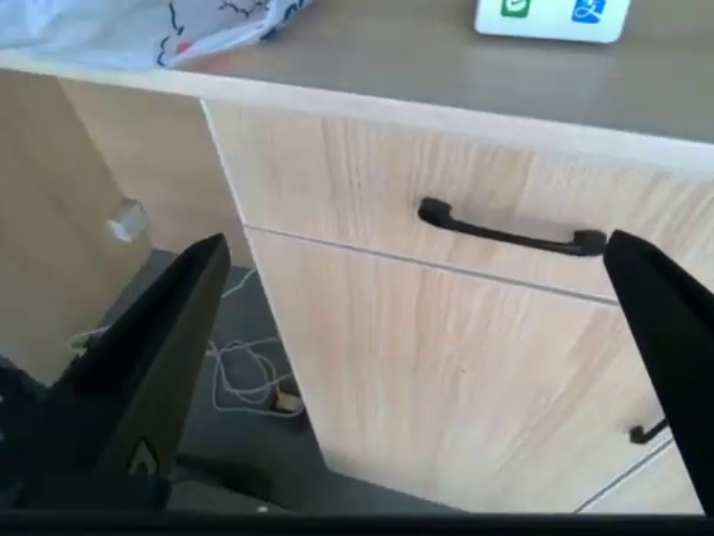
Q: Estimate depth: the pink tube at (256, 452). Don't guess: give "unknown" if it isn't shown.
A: unknown
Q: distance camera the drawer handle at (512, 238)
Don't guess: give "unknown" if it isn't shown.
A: 337 millimetres
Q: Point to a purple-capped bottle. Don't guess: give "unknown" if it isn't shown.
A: unknown
